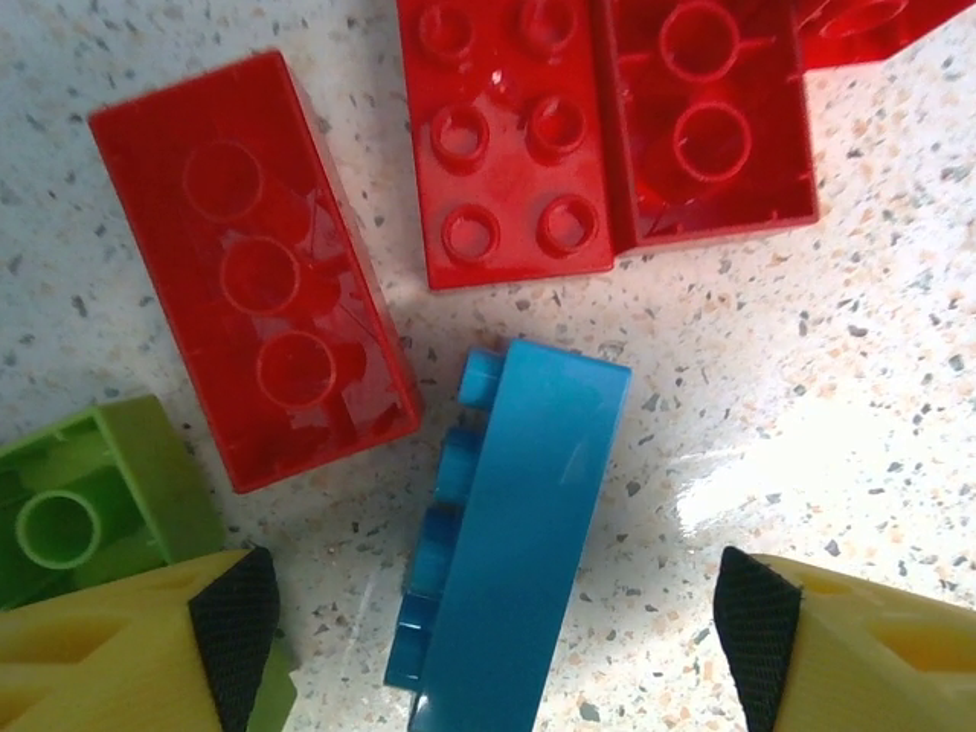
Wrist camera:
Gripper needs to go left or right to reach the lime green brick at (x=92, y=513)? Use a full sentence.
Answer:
Relative to the gripper, the lime green brick at (x=92, y=513) is on the left.
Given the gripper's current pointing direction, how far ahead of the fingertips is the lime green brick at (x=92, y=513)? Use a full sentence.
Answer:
The gripper's remaining advance to be level with the lime green brick at (x=92, y=513) is 0.5 cm.
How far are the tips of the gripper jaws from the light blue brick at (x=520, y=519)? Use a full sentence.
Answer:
The distance separating the light blue brick at (x=520, y=519) from the fingertips is 1.2 cm.
